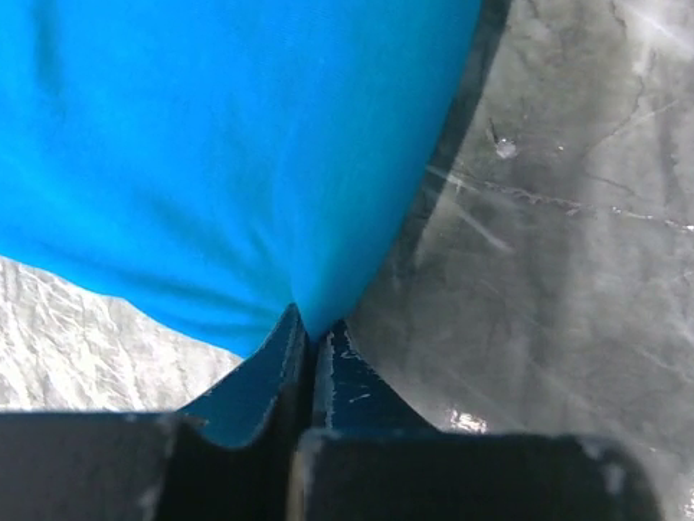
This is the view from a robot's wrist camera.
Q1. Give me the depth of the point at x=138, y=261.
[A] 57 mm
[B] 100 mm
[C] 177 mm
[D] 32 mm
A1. [C]

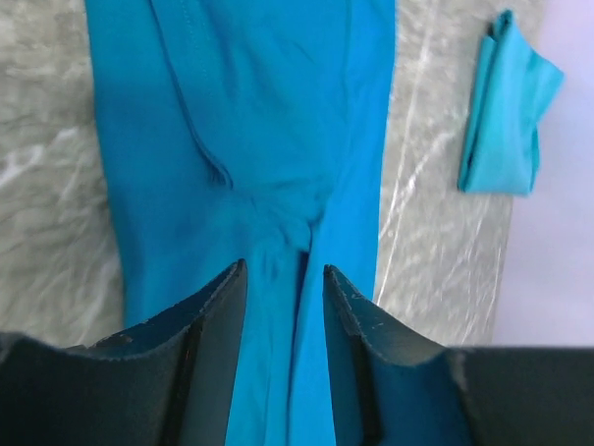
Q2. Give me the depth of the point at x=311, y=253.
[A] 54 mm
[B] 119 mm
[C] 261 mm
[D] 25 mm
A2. [C]

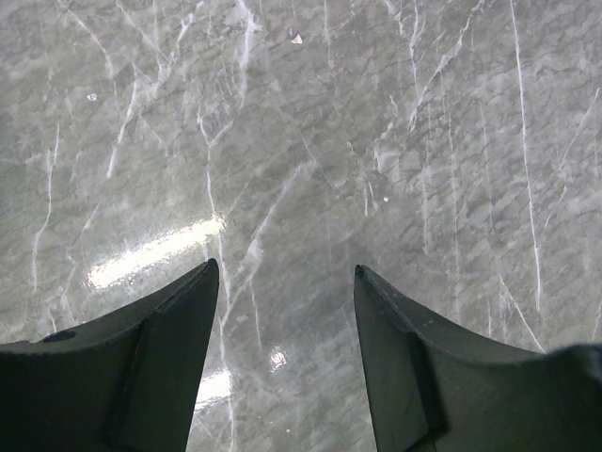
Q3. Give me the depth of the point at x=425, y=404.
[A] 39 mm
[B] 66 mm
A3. [B]

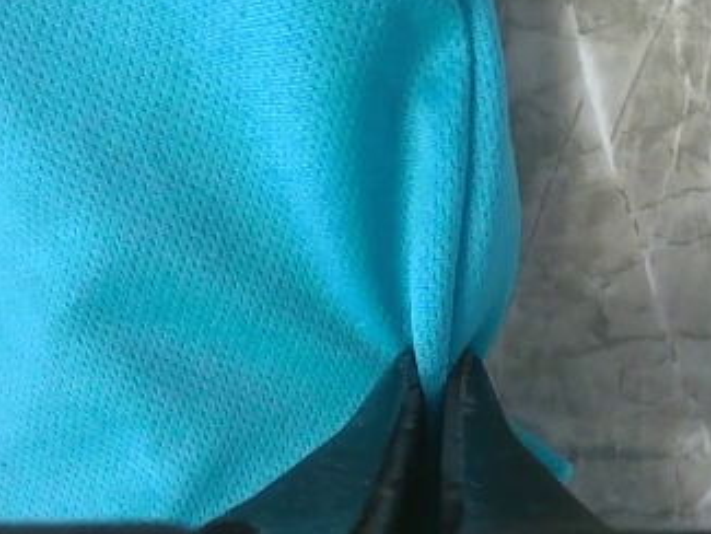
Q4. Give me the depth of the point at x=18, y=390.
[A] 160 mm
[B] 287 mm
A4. [A]

